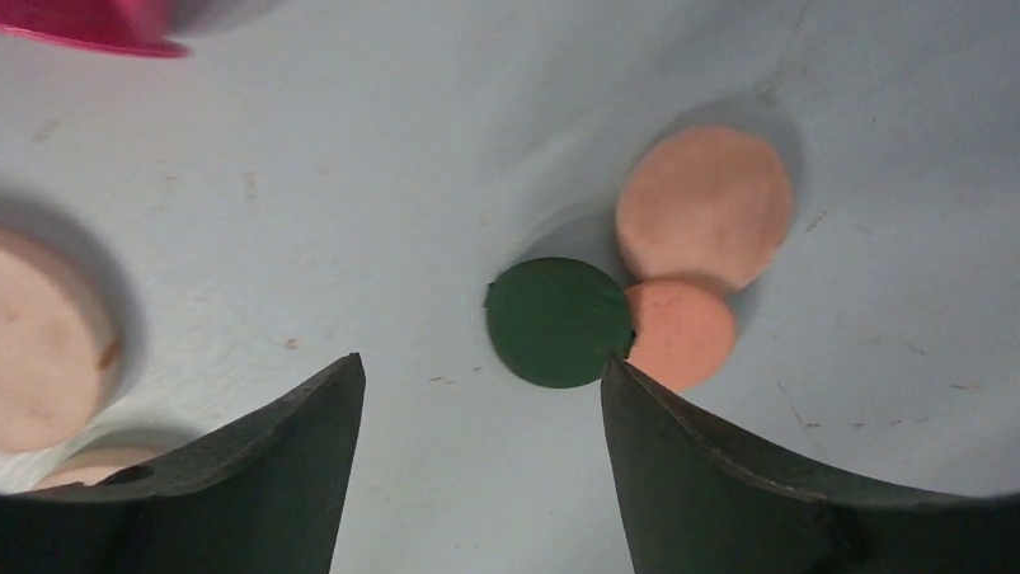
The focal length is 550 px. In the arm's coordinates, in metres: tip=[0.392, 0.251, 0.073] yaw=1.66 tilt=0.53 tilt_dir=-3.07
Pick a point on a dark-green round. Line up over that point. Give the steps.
Dark-green round: pixel (558, 310)
Where the gripper would land: (479, 298)
Offset right in the image ≈ 0.027 m
Offset up in the image ≈ 0.001 m
Image right, in the arm's axes = (cos(yaw), sin(yaw)) = (cos(1.66), sin(1.66)) = (-0.089, 0.996)
Image up, in the arm's axes = (-sin(yaw), cos(yaw)) = (-0.996, -0.089)
Move = offset right × image right + offset up × image up = 0.027 × (-0.089, 0.996) + 0.001 × (-0.996, -0.089) = (-0.003, 0.027) m
Target = tip + move = (0.392, 0.251) + (-0.003, 0.027) = (0.389, 0.278) m
Length of the move = √((-0.003)² + 0.027²) = 0.027 m
Lined up before the move (within 0.02 m)? 0.027 ≥ 0.02, so no
